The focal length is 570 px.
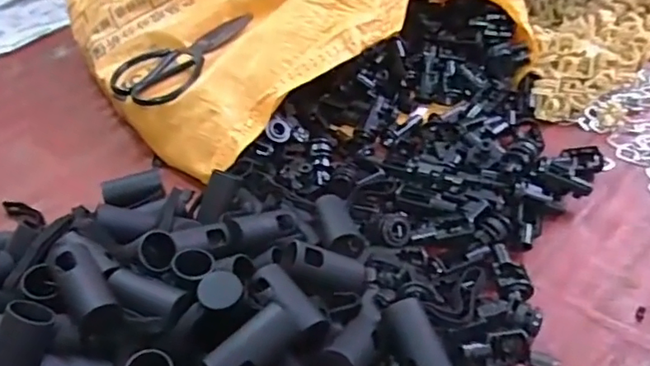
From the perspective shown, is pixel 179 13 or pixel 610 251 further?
pixel 179 13

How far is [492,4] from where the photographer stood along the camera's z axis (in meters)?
0.71

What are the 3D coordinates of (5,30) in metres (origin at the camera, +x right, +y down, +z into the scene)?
(-0.514, -0.247, 0.863)

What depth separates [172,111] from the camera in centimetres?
60.1

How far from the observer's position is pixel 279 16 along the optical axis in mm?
629

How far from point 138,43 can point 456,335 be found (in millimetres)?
493

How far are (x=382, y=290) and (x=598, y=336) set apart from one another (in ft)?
0.55

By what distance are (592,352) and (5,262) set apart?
1.570 feet

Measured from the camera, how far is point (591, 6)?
2.502 feet

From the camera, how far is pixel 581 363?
456mm

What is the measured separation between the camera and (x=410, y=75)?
680 millimetres

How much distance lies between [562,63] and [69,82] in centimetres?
62.8

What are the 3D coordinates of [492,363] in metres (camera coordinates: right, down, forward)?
(0.122, 0.134, 0.444)

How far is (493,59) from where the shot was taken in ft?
2.29

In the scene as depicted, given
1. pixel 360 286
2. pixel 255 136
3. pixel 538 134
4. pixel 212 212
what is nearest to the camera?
pixel 360 286

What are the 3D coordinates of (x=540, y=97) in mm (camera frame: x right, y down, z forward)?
(235, -95, 667)

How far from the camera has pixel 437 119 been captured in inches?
25.47

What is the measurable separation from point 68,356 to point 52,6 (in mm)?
771

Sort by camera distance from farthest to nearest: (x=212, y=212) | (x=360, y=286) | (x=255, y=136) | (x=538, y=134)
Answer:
(x=538, y=134), (x=255, y=136), (x=212, y=212), (x=360, y=286)

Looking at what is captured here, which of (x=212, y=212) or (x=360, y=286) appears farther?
(x=212, y=212)

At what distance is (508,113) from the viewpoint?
2.154 feet

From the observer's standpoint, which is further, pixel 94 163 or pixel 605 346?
pixel 94 163

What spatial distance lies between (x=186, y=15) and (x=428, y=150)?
0.33 m
